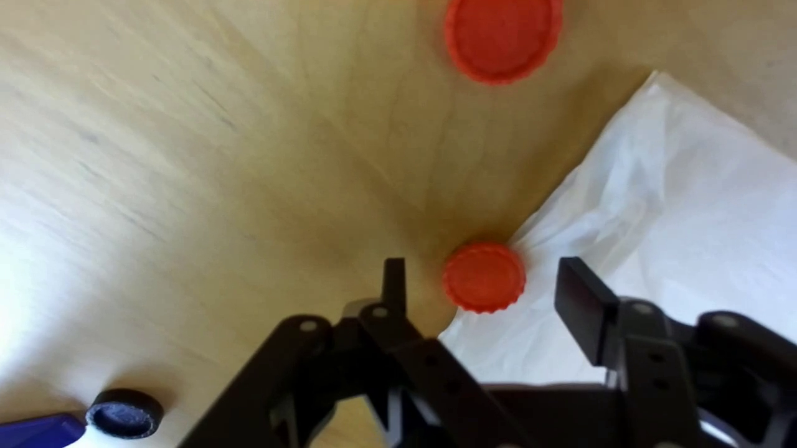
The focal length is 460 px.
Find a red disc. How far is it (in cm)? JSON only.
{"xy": [485, 278], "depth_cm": 17.9}
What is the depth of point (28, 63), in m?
0.130
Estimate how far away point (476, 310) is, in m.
0.187
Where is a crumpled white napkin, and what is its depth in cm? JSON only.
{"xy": [716, 224], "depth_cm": 17.4}
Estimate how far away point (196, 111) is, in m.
0.141
